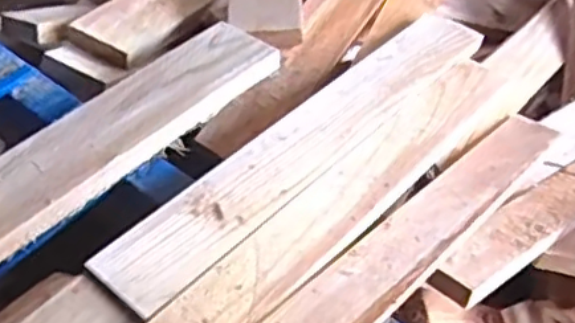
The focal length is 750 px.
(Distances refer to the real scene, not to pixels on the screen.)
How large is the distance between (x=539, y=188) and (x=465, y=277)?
22.1 cm

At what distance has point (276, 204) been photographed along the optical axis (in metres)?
0.583

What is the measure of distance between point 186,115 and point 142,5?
0.199 metres

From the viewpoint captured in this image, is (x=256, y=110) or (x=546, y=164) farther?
(x=546, y=164)

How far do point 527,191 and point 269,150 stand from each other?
0.303 metres

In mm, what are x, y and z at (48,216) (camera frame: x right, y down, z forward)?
(-180, 42, 557)

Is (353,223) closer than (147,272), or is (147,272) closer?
(147,272)

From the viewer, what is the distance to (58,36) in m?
0.751

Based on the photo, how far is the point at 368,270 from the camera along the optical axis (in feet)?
1.803

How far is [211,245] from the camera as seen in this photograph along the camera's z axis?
542mm

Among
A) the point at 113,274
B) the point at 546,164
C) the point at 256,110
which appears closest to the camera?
the point at 113,274

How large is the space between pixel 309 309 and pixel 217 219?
0.104 m

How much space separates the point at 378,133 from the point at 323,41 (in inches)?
5.85

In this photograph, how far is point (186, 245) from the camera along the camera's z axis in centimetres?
54.0

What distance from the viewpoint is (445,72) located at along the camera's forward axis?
754 mm

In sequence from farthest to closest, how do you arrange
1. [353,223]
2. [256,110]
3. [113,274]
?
[256,110] > [353,223] > [113,274]

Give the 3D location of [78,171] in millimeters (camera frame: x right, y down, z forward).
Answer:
(-162, 8, 578)

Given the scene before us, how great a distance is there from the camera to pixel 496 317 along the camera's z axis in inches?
28.22

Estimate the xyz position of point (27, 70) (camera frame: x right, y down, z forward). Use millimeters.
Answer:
(-235, -81, 678)

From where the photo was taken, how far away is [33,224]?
55.1 cm

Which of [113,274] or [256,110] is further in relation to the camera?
[256,110]

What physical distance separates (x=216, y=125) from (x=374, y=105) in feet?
0.477

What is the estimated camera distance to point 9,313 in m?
0.508
